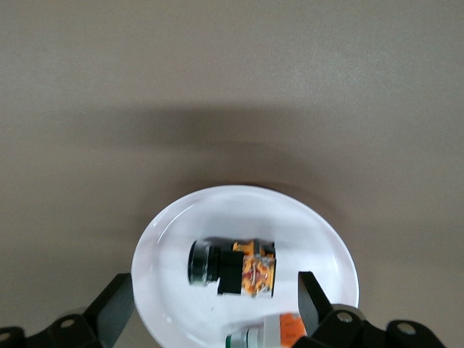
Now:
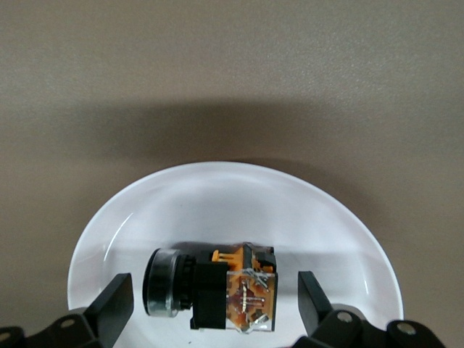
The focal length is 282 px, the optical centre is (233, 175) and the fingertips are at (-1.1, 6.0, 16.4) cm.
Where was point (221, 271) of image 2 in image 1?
[239, 256]
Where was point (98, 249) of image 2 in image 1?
[154, 238]
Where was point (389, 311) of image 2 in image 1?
[350, 287]
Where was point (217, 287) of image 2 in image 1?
[236, 267]
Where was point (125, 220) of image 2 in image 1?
[172, 219]
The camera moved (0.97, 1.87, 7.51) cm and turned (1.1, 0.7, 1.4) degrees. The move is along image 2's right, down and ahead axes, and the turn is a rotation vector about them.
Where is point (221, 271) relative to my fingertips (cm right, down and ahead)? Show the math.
In image 1: (239, 256)
Lens distortion: small
With the camera's turn undone = (239, 256) rotated by (-1.1, -0.7, -1.4) degrees = (238, 262)
Disparity in x = 238 − 221 = 17 px
Pixels from centre = 238 − 233 = 5 px
Depth = (focal length × move right − pixels from centre × move ahead) / disparity = (282 × 0.97 − 5 × 7.51) / 17 = (273.54 − 37.55) / 17 = 235.99 / 17 = 13.9 cm
Right of the camera = (x − centre x) × depth / focal length = (221 − 233) × 13.9 / 282 = -0.6 cm
Down from the camera = (y − centre y) × depth / focal length = (271 − 175) × 13.9 / 282 = 4.7 cm
Offset = (right, down, depth) − fingertips = (-0.6, 4.7, 13.9) − (-1.1, 6.0, 16.4) = (0.5, -1.3, -2.5) cm
Would the fingertips close on that exact spot? maybe
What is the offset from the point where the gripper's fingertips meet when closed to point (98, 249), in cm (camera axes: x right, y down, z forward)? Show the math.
In image 1: (154, 238)
Lens distortion: small
With the camera's turn undone = (154, 238) rotated by (-1.1, -0.7, -1.4) degrees = (152, 246)
Disparity in x = 152 − 98 = 54 px
Pixels from centre = 152 − 233 = -81 px
Depth = (focal length × move right − pixels from centre × move ahead) / disparity = (282 × 0.97 − (-81) × 7.51) / 54 = (273.54 − (-608.31)) / 54 = 881.85 / 54 = 16.3 cm
Right of the camera ≈ -7.9 cm
Down from the camera ≈ 4.4 cm
Offset = (right, down, depth) − fingertips = (-7.9, 4.4, 16.3) − (-1.1, 6.0, 16.4) = (-6.8, -1.6, -0.1) cm
Would the fingertips close on that exact spot? no
